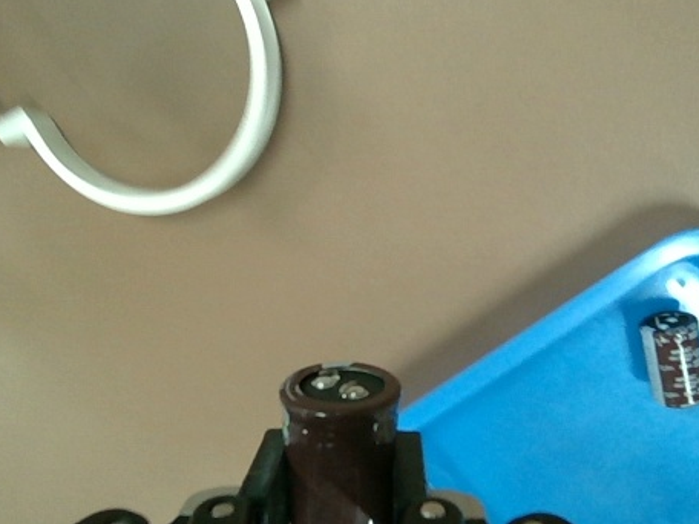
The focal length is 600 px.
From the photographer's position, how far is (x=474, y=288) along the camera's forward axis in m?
0.35

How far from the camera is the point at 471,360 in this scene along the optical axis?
0.36m

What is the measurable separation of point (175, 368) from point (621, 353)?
286 millimetres

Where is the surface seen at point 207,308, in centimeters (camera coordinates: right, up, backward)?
(-9.2, -3.0, -39.1)

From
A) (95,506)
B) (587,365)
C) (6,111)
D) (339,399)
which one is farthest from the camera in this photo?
(95,506)

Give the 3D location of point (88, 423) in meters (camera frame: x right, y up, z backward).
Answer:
(-0.189, -0.117, -0.437)

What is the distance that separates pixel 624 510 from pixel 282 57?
1.138 ft

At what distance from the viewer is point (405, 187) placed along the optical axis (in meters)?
0.34

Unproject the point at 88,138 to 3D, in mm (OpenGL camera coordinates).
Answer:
(-162, 77, -376)

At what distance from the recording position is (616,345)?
33.9 centimetres

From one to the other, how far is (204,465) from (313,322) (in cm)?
14.1

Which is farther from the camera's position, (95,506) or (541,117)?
(95,506)

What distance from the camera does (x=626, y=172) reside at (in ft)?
1.03

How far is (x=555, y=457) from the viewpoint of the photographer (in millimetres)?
365

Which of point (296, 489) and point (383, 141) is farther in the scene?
point (383, 141)

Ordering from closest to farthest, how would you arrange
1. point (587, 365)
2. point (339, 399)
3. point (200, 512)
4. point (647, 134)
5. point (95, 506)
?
point (200, 512)
point (339, 399)
point (647, 134)
point (587, 365)
point (95, 506)

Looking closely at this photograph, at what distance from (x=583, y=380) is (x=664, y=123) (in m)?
0.15

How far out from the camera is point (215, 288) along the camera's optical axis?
0.39m

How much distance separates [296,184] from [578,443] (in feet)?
0.77

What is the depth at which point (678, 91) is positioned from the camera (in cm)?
29.9

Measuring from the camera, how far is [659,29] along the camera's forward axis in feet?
0.96

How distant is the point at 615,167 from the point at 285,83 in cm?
19.0

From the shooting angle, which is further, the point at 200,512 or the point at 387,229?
the point at 387,229
